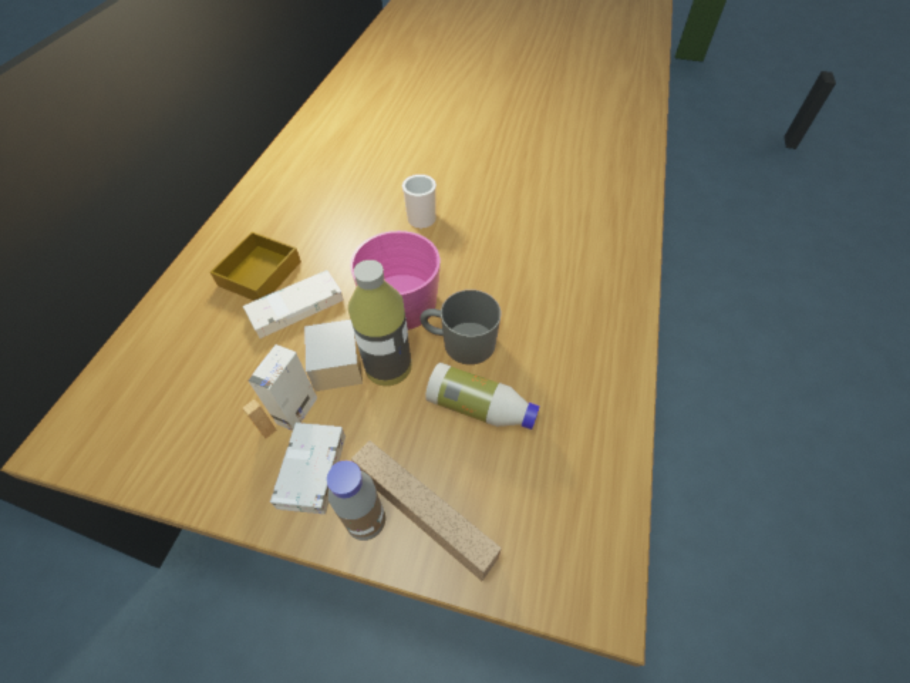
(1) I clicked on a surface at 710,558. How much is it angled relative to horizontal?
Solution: 0 deg.
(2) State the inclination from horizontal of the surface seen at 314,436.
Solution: 0 deg.
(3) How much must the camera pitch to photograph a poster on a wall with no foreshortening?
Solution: 54 deg.
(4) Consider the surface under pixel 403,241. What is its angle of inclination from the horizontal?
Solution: 86 deg.
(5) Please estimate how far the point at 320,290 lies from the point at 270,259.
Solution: 12.6 cm.
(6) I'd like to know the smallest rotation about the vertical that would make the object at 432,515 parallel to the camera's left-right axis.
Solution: 39 deg.
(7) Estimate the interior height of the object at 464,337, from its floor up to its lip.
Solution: 6.5 cm.
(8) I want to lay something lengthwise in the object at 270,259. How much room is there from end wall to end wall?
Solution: 9.0 cm.
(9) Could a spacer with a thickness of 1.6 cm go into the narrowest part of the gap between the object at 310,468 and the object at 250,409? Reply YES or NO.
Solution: YES.
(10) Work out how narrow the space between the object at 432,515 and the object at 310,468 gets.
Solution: 2.5 cm.
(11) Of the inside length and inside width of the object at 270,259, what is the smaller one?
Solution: 7.9 cm.
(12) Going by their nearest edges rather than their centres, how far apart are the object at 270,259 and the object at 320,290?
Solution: 0.8 cm.
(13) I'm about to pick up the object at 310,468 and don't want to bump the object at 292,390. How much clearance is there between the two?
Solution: 0.7 cm.
